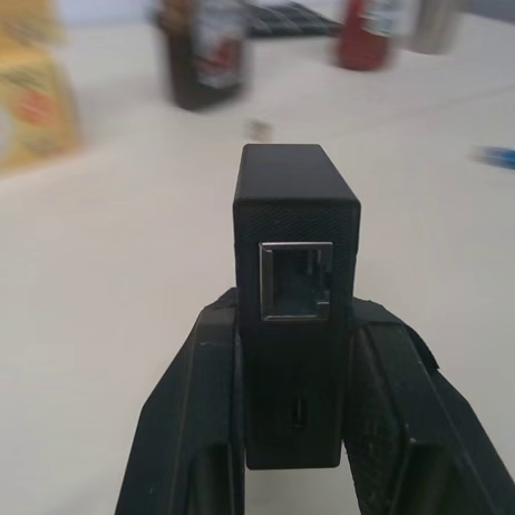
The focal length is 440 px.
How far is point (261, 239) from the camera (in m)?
0.073
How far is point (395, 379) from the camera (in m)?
0.065
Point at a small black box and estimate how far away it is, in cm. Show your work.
Location: (295, 324)
Edge pixels: (237, 306), (351, 306)
Size in pixels = 351 - 237 = 114 px
Actual size ≈ 1.9 cm
Depth = focal length * actual size / size in pixels = 440 * 1.9 / 114 = 7.3 cm
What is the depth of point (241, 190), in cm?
7.5
